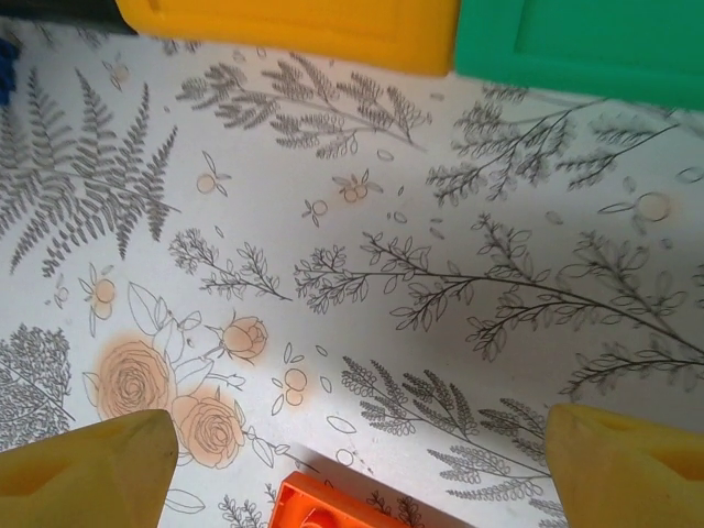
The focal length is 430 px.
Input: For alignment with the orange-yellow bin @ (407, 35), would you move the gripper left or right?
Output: right
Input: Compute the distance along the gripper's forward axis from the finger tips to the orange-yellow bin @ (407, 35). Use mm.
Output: approx. 65 millimeters
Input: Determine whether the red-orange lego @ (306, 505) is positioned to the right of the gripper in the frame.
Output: no
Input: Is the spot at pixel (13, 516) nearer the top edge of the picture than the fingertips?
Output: no
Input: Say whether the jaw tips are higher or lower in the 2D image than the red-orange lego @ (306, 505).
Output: higher
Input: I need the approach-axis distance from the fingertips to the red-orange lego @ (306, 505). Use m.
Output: approx. 0.028 meters
